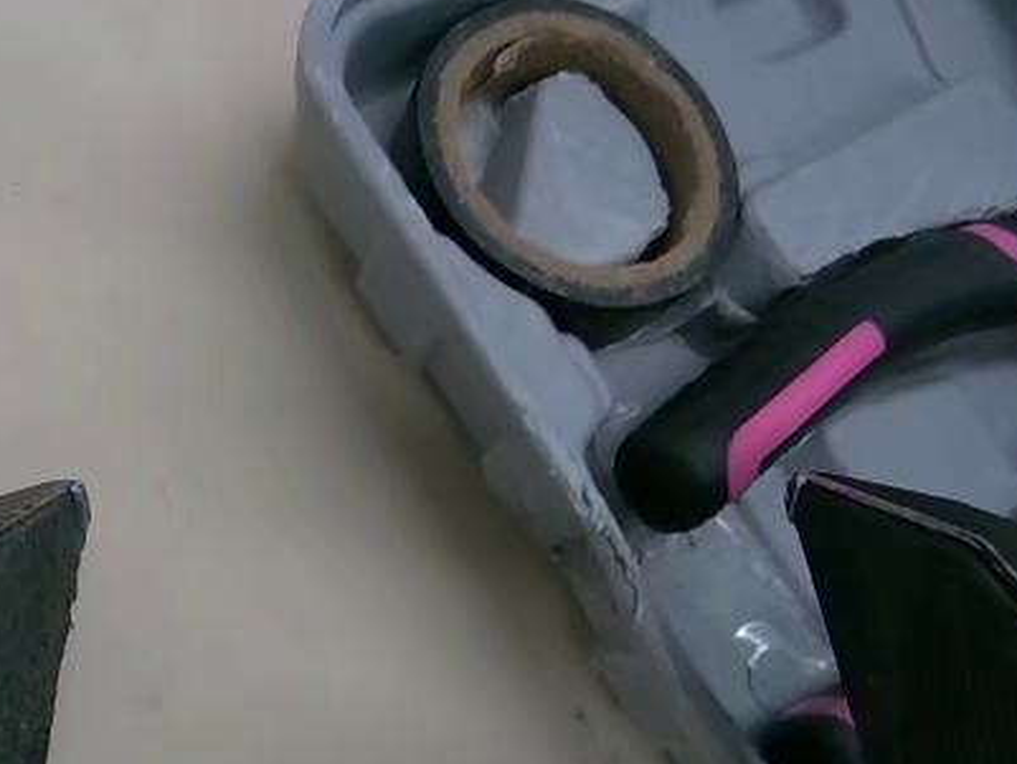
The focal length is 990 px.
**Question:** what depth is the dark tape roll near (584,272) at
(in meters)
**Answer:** Depth: 0.115 m.

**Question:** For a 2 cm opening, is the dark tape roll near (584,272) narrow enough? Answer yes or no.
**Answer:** No.

